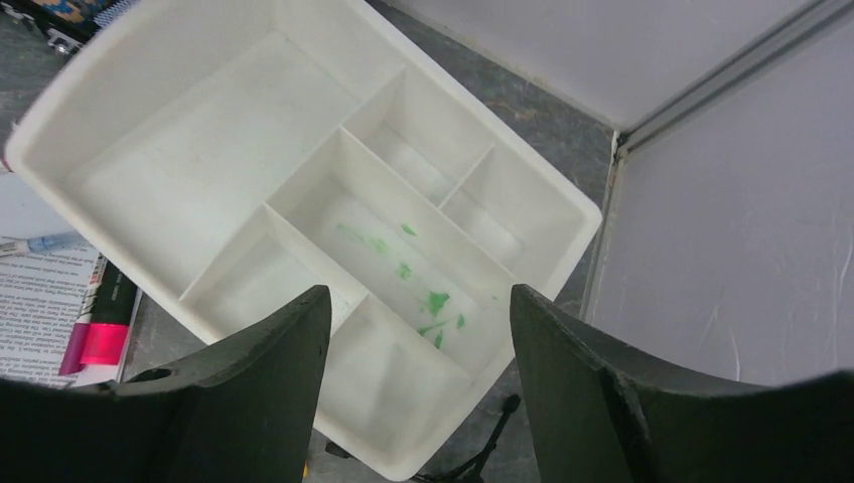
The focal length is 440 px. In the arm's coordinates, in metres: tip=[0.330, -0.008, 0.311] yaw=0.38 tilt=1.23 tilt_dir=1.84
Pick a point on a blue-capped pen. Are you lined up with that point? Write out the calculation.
Blue-capped pen: at (66, 240)
Spot straight below the gripper: (373, 323)
Error right in the image ~ -0.230 m
Error up in the image ~ 0.088 m
Image right, in the arm's axes = (cos(yaw), sin(yaw)) = (cos(0.38), sin(0.38)) = (0.929, 0.371)
Image up, in the arm's axes = (-sin(yaw), cos(yaw)) = (-0.371, 0.929)
Move = error right * image right + error up * image up = -0.230 * (0.929, 0.371) + 0.088 * (-0.371, 0.929) = (-0.246, -0.004) m
Target = tip + move = (0.330, -0.008) + (-0.246, -0.004) = (0.084, -0.012) m
Length of the move = sqrt((-0.246)**2 + (-0.004)**2) = 0.246 m
Lined up (within 0.02 m)? 0.246 >= 0.02, so no
